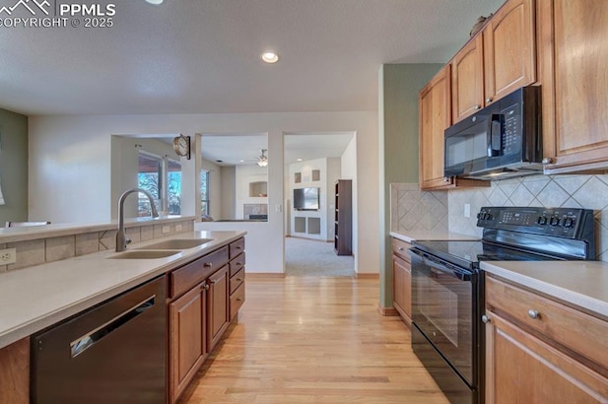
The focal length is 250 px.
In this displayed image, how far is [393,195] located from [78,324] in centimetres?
253

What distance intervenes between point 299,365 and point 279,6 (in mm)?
2703

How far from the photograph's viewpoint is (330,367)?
1.82 meters

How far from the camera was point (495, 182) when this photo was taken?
6.60 ft

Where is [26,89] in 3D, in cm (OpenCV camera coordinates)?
(-357, -145, 325)

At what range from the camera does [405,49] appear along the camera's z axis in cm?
241

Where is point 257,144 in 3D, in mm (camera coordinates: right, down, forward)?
(-1129, -1412, 6118)

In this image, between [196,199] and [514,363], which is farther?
[196,199]

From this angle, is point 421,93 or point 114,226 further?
point 421,93

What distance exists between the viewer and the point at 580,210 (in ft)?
4.15

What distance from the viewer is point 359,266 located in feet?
12.7

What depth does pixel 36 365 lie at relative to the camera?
71 cm

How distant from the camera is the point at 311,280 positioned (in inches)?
152

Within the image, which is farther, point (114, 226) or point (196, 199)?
point (196, 199)

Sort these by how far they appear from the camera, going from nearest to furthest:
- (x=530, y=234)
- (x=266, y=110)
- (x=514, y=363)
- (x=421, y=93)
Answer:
(x=514, y=363), (x=530, y=234), (x=421, y=93), (x=266, y=110)

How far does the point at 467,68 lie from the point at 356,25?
0.95 metres

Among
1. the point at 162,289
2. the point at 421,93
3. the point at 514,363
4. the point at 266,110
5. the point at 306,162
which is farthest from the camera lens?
the point at 306,162

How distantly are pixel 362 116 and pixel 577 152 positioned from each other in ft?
10.3

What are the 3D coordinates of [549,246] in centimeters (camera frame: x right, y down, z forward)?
(139, 25, 139)

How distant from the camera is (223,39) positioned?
2284 mm

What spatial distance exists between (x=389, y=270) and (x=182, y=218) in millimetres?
2247

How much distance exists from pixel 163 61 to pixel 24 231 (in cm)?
215

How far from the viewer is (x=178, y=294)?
4.62 ft
